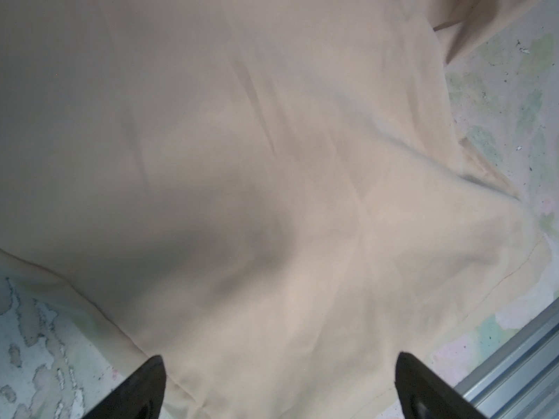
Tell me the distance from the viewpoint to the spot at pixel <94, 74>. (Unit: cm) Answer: 13.8 cm
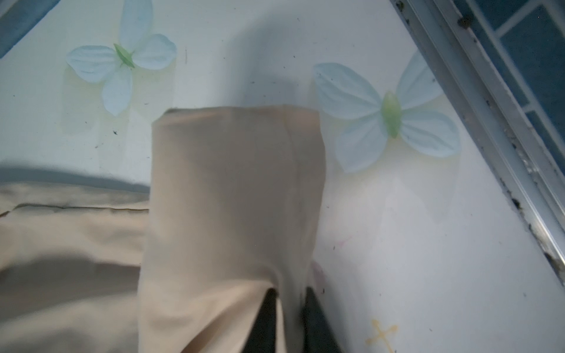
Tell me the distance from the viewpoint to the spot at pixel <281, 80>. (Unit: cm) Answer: 16.3 cm
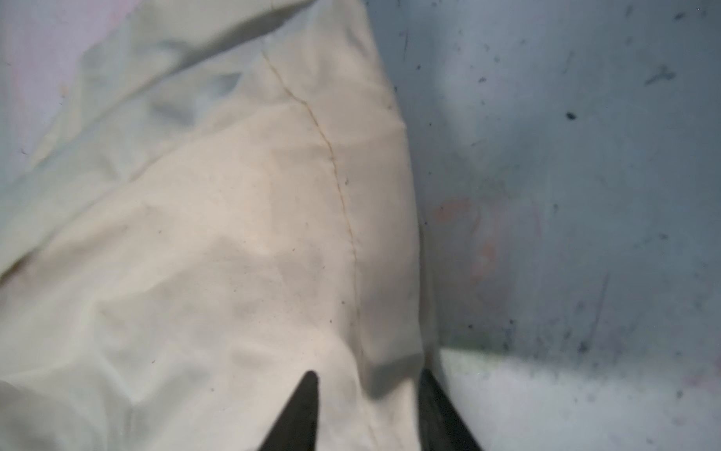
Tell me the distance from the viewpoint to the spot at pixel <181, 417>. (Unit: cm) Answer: 15.3 cm
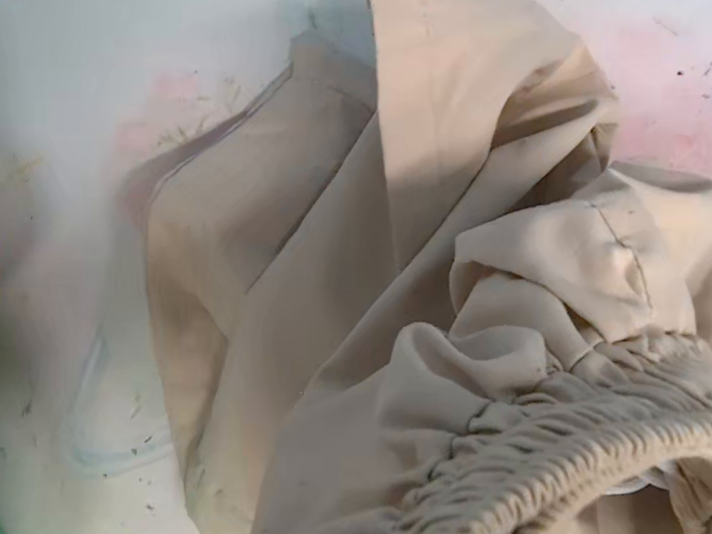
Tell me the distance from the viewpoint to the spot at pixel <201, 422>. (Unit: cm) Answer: 36.2 cm
